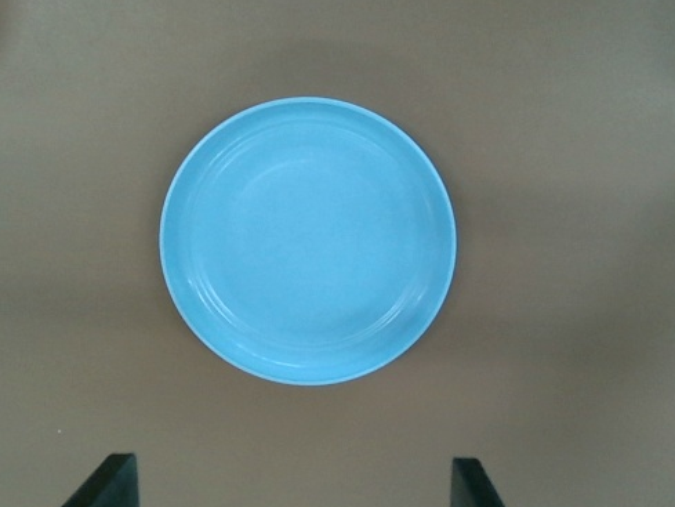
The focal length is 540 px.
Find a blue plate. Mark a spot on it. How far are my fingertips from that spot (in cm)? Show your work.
Where the fingertips would meet: at (299, 470), depth ≈ 16.4 cm
Blue plate: at (308, 242), depth ≈ 37.7 cm
Ahead = object depth - fingertip depth = 37.7 - 16.4 = 21.3 cm
Right of the fingertips ≈ -0.8 cm
Down from the fingertips ≈ -8.3 cm
Distance = √(ahead² + right² + down²) = √(21.3² + (-0.8)² + (-8.3)²) = 22.9 cm
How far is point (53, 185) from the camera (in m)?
0.370
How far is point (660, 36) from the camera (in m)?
0.343
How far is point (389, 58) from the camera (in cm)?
34.7
